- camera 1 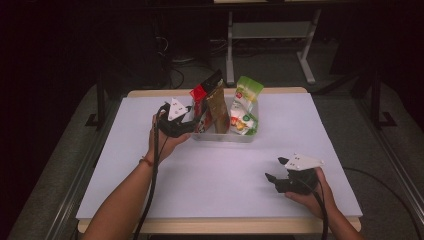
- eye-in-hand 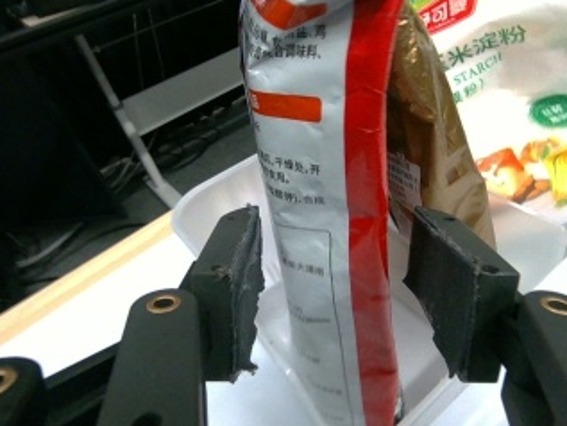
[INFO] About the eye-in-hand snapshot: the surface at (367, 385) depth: 11.9 centimeters
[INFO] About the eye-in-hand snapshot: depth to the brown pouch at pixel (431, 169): 12.8 centimeters
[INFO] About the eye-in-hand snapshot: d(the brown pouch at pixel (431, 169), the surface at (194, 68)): 162.5 centimeters
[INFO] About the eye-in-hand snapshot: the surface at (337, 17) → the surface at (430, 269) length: 5.8 centimeters
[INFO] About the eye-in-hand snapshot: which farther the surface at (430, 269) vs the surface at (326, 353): the surface at (326, 353)
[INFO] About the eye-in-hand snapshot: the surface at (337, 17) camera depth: 7.1 centimeters
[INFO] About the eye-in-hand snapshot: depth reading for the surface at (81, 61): 134.9 centimeters
